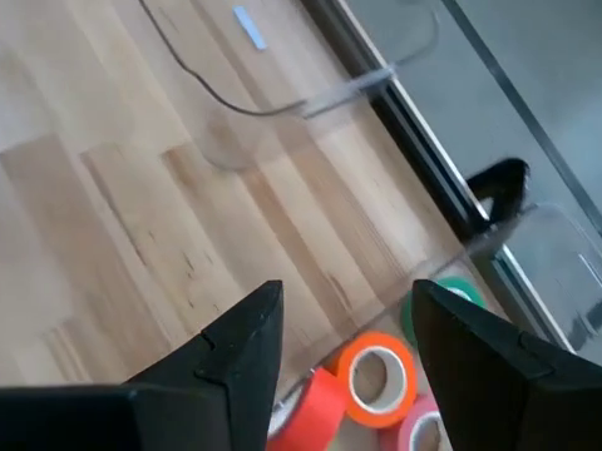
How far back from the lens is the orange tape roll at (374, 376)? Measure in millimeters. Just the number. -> 297
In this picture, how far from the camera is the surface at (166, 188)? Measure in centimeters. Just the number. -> 29.4
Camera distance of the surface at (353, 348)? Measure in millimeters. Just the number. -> 275
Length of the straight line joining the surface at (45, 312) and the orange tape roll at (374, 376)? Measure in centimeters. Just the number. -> 22.3
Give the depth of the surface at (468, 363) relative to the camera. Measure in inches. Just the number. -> 2.9
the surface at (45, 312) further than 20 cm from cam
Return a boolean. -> True
